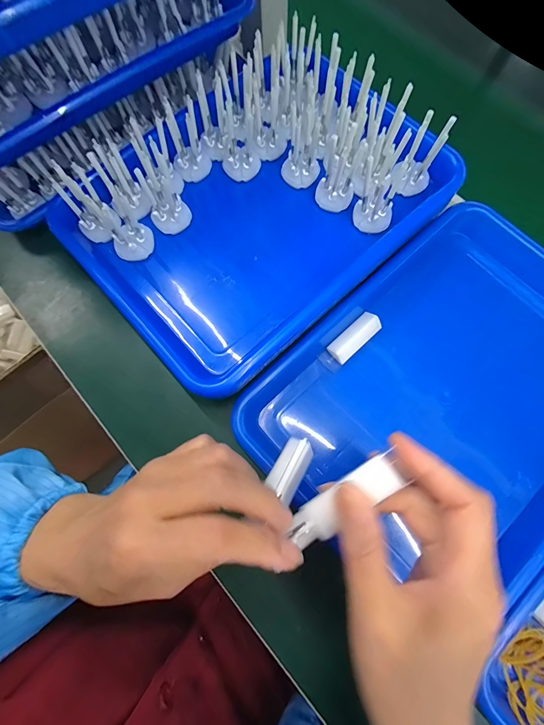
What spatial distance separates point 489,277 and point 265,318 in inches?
9.76

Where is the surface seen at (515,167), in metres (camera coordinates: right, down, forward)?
(0.768, -0.615, 1.002)

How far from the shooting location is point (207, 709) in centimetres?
21.4

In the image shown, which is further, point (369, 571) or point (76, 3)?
point (76, 3)

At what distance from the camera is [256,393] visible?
10.87 inches

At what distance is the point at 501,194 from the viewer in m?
1.056

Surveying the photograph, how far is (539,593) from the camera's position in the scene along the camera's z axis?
0.760 ft

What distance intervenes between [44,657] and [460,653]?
0.209 meters

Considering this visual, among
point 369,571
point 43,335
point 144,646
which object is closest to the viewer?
point 369,571

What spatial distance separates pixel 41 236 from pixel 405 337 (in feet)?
1.322

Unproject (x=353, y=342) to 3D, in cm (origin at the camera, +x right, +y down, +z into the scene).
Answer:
(7.7, -1.9, 30.0)

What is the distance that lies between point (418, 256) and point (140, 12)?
35.2cm

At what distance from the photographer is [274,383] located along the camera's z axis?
0.283 m

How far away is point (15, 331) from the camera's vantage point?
0.551m

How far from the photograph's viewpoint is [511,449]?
297 mm

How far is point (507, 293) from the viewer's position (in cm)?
33.8

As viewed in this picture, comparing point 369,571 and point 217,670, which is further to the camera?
point 217,670

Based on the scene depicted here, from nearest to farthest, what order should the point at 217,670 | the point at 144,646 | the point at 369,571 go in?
the point at 369,571
the point at 144,646
the point at 217,670

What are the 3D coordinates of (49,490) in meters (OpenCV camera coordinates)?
(-0.157, 0.090, 0.225)

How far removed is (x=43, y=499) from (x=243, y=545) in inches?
6.05

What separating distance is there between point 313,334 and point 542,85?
1.181m

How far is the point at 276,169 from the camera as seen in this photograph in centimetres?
33.0

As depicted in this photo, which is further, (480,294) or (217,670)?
(480,294)
